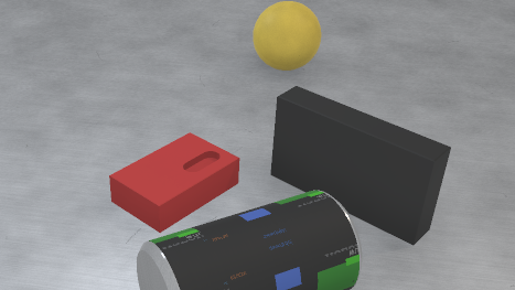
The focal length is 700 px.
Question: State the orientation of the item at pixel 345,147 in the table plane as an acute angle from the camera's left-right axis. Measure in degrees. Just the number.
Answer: 38

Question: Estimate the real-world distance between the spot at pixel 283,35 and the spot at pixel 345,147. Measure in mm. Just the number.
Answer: 206

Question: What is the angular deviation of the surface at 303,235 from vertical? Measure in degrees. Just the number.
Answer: 60

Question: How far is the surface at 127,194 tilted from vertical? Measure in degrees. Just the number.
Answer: 1

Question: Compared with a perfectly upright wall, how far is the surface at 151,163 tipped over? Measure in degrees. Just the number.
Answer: 90

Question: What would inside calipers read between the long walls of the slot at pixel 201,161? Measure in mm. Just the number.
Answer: 14

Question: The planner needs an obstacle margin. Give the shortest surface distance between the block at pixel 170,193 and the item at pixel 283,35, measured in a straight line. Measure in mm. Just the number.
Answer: 158

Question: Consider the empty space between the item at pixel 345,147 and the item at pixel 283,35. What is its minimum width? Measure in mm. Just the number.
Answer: 142

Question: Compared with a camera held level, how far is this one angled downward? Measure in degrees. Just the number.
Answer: 32

